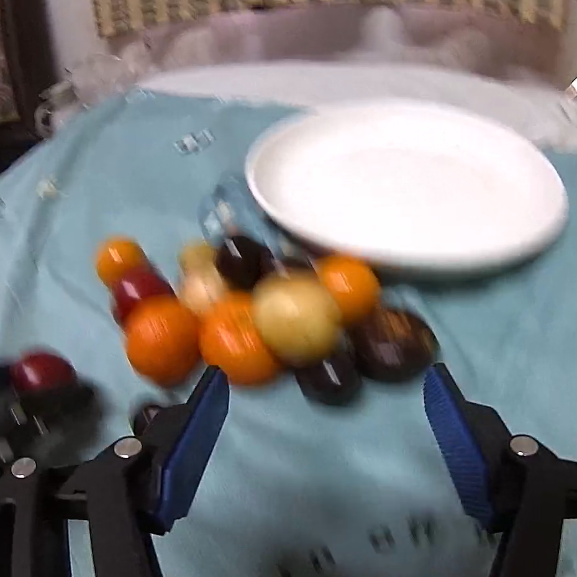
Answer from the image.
Real dimensions only: which is smaller, the wrinkled dark fruit located at (333, 382) or the yellow speckled round fruit located at (295, 315)? Answer: the wrinkled dark fruit
Which direction, right or left, would a robot push the large dark mottled round fruit located at (395, 346) to get it to the yellow speckled round fruit located at (295, 315)? Answer: left
In camera terms, the target is the large dark mottled round fruit located at (395, 346): what left/right, up/down and forward/back move should the red fruit located at (140, 284) make to get there? I need it in centimetres. Answer: 14.0 centimeters to the right, then 2.9 centimeters down, then 1.8 centimeters back
